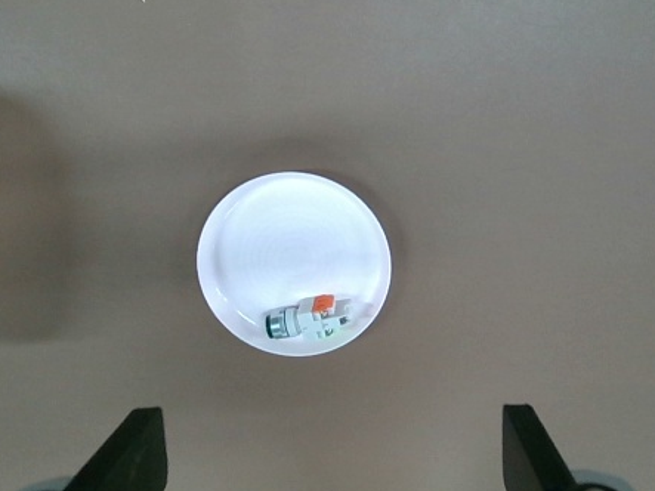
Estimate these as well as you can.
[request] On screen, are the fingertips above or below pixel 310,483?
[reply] In the image, the fingertips are above pixel 310,483.
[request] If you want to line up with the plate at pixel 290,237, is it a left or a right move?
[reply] Left, I think.
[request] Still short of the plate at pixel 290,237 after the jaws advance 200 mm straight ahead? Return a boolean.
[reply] true
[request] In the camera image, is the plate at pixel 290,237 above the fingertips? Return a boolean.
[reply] True.
